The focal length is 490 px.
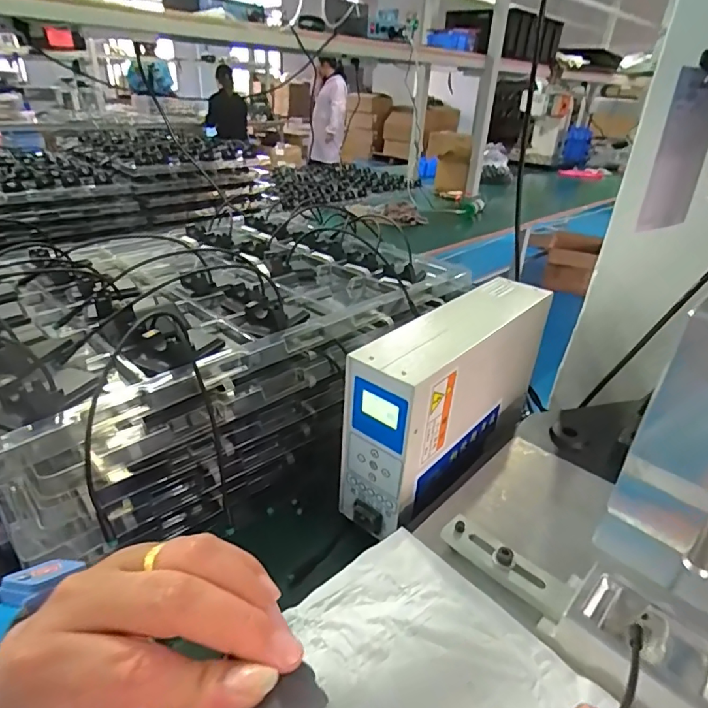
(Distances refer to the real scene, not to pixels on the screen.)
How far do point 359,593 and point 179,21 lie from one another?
1.15m

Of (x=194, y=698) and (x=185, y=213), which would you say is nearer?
(x=194, y=698)

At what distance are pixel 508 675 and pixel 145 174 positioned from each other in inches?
52.67

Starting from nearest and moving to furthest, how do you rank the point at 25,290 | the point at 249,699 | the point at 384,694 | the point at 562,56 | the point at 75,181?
the point at 249,699 < the point at 384,694 < the point at 25,290 < the point at 75,181 < the point at 562,56

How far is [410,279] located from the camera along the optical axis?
660mm

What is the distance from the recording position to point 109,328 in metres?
0.48

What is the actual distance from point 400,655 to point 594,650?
0.437 feet

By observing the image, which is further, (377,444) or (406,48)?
(406,48)

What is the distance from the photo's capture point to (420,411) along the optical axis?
0.44m

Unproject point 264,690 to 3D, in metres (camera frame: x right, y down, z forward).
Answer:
(-0.030, 0.112, 0.162)

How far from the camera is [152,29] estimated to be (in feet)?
3.24

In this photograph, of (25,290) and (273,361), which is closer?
(273,361)

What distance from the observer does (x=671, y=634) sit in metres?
0.34

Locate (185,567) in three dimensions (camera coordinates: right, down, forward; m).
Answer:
(-0.064, 0.081, 0.185)

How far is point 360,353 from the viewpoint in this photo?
1.535 feet

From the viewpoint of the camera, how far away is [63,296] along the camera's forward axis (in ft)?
1.95

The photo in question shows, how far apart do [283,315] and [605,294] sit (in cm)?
46.7

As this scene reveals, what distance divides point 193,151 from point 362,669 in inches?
56.87

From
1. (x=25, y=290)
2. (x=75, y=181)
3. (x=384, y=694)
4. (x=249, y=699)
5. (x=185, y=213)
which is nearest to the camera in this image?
(x=249, y=699)

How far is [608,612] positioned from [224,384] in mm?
376

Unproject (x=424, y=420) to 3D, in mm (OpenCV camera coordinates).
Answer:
(66, 62, 454)

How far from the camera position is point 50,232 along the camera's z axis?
3.843 feet

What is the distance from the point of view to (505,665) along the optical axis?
34.5 cm
